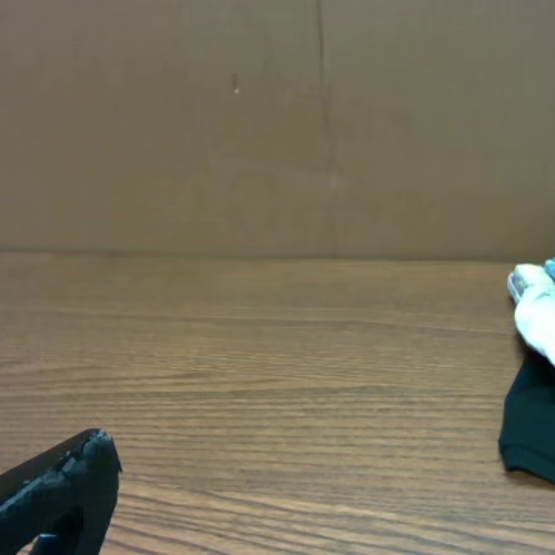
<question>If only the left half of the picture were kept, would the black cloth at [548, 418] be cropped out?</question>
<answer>Yes</answer>
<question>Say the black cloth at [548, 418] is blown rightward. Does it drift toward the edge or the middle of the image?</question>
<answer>The edge</answer>
